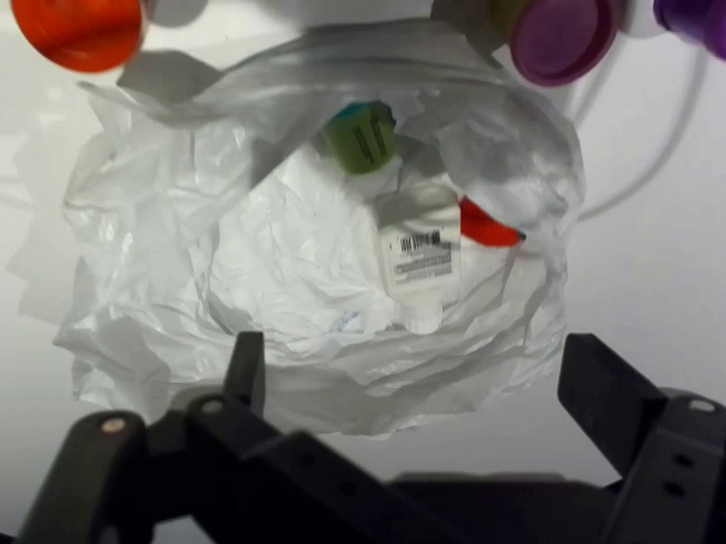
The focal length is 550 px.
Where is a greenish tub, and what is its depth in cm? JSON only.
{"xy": [361, 143], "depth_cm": 31.2}
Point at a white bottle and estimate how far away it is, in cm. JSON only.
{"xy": [417, 256], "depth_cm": 38.0}
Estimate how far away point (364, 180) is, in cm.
37.4
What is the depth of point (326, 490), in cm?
8.4
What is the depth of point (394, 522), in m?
0.075
